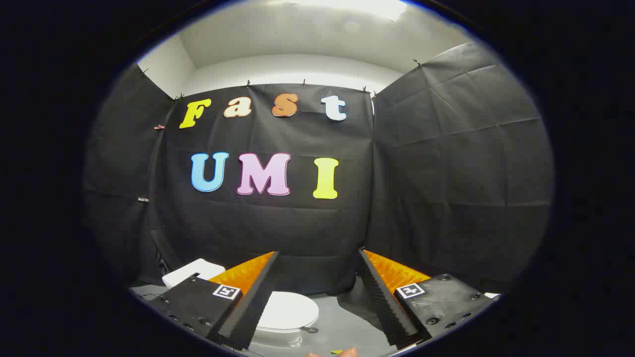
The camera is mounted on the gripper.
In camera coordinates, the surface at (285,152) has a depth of 106.8 centimetres.
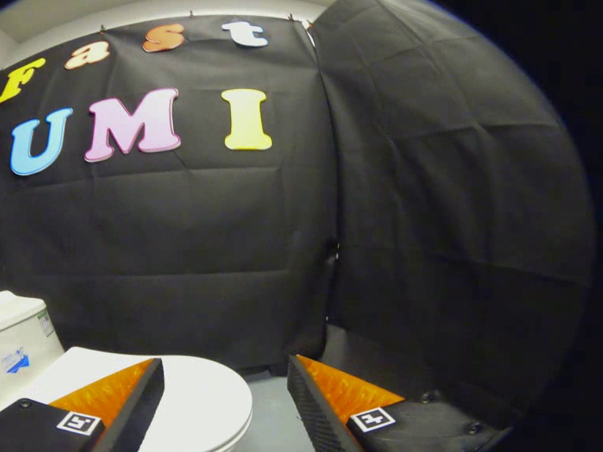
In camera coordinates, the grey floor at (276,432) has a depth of 69.5 centimetres.
